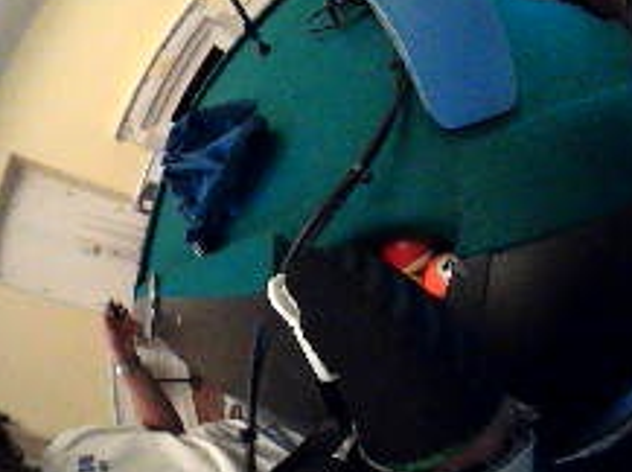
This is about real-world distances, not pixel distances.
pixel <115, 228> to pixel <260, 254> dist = 349.3 cm.
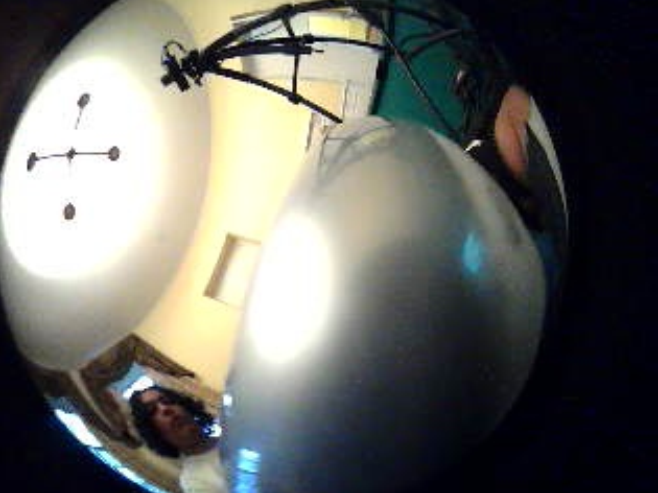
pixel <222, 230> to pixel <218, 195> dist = 89.8 cm.
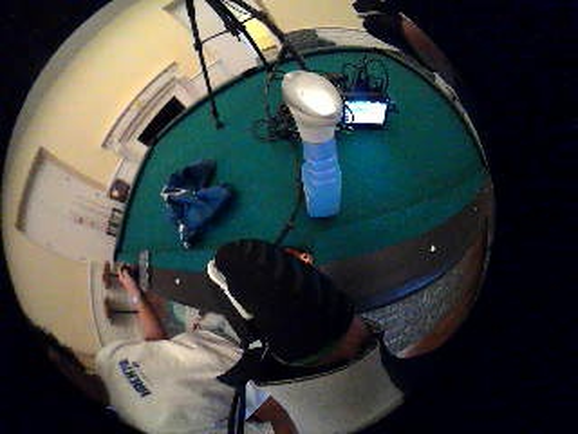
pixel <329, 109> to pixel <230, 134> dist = 56.0 cm.
